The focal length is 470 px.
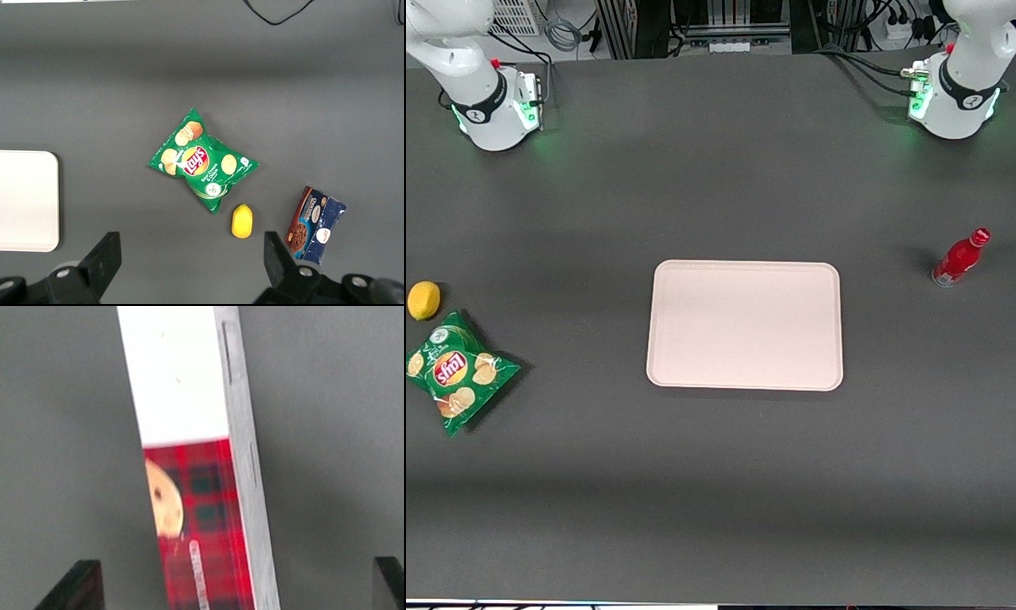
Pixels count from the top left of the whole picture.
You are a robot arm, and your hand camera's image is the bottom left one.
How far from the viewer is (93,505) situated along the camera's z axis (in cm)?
31.1

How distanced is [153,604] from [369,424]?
182 mm

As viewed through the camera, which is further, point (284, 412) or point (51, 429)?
point (51, 429)

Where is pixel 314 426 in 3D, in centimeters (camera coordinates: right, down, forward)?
(6.7, -1.8, 26.9)

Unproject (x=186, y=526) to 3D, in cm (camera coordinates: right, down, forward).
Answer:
(-0.6, 2.9, 20.9)

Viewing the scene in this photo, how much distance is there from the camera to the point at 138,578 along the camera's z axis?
0.318m

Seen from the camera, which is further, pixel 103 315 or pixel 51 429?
pixel 51 429

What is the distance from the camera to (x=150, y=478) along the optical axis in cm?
20.8

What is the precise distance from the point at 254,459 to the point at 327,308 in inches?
3.74

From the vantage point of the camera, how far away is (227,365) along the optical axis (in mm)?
205

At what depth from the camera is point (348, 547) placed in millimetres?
283

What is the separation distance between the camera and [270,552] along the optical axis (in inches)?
11.27

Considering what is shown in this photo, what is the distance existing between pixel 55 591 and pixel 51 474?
18.6cm

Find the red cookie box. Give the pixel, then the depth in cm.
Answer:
(186, 477), 20.4 cm

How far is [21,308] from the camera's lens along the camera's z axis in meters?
0.289

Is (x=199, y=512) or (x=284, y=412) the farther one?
(x=284, y=412)

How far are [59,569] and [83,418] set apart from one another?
103 mm

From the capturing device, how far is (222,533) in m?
0.207
